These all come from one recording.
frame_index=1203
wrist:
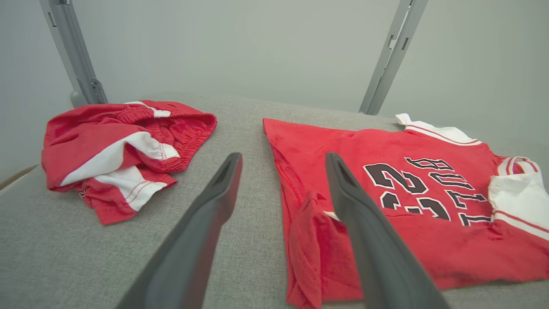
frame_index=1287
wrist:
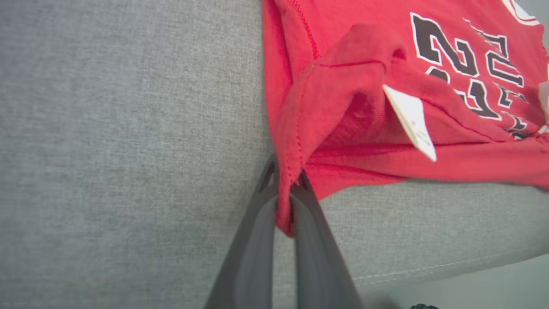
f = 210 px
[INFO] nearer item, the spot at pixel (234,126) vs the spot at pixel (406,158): the spot at pixel (234,126)
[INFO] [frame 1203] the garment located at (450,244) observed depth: 18.1 cm
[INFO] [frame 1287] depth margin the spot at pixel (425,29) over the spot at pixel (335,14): 3.0 cm
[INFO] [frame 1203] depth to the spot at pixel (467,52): 61.3 cm
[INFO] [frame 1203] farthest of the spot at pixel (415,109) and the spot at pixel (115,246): the spot at pixel (415,109)
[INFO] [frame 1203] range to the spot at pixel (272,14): 59.7 cm
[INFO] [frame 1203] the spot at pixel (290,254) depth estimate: 17.7 cm
